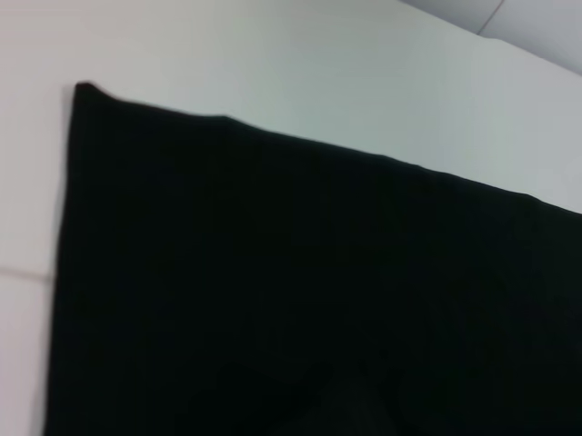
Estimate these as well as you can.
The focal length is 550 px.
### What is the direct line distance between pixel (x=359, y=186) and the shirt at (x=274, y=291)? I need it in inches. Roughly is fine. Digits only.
6

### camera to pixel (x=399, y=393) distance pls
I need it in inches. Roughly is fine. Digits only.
13

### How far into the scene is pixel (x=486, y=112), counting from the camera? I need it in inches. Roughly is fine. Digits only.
25

